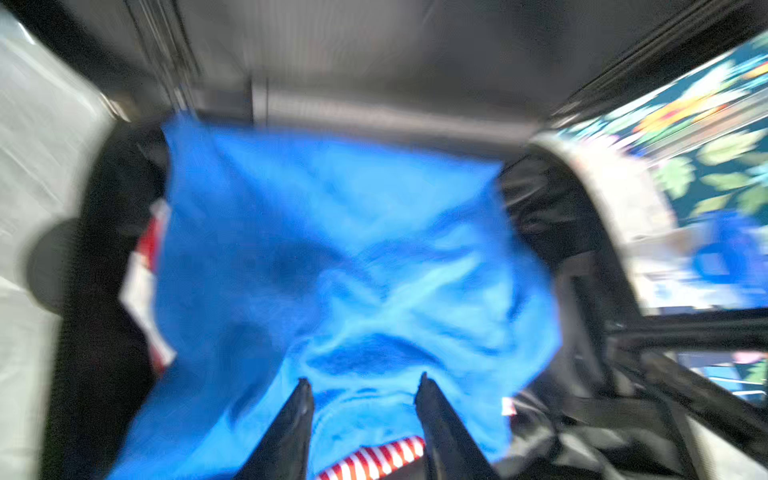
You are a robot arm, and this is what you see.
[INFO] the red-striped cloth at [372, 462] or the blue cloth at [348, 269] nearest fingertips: The blue cloth
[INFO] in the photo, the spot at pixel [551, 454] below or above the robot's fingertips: Below
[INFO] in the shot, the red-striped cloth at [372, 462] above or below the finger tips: Below
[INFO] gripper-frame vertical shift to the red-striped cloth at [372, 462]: 12.5 cm down
